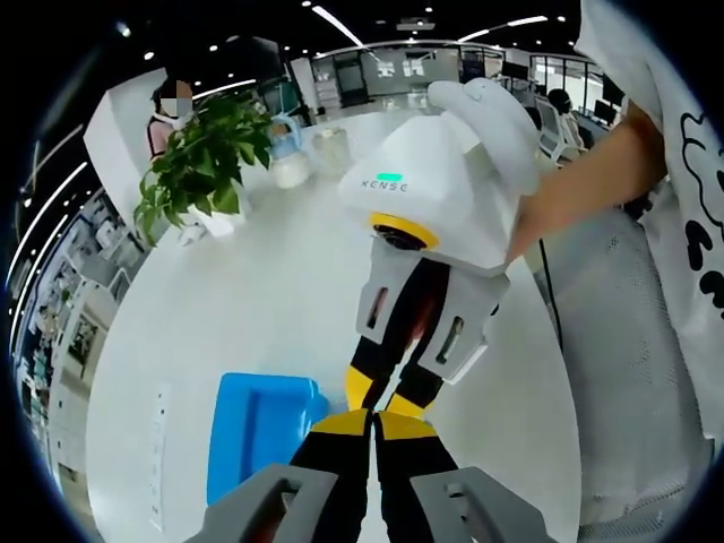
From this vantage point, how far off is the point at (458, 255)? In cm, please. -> 9.5
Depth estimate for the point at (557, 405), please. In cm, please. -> 19.1
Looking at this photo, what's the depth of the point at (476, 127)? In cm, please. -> 6.8
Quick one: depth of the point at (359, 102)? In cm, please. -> 378.0
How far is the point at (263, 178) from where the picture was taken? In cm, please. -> 72.2
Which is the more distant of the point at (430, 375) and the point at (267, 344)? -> point at (267, 344)
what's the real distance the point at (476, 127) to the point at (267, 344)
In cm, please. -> 33.7
